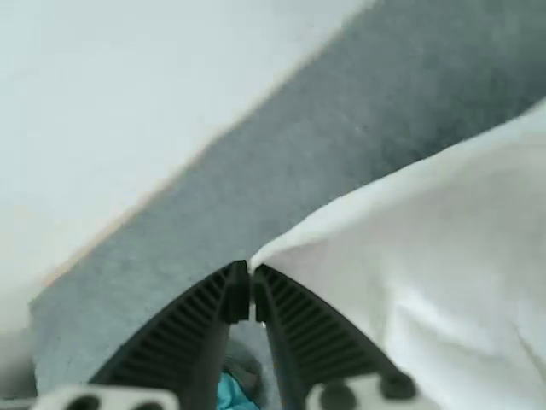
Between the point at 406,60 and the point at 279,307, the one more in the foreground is the point at 279,307.
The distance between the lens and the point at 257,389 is 325 mm.
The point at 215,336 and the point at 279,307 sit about 19 mm from each other.
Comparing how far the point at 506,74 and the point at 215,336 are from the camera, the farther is the point at 506,74.
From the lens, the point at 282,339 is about 96 mm away.
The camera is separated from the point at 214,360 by 100 mm.
